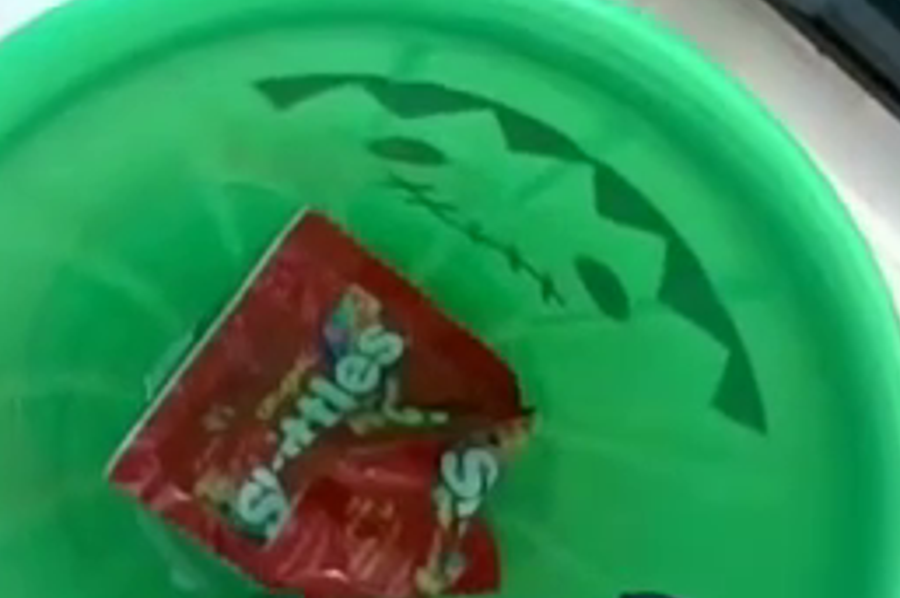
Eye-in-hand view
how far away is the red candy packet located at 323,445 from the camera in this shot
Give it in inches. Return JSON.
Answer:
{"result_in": 10.5}
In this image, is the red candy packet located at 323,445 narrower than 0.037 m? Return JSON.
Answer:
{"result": false}
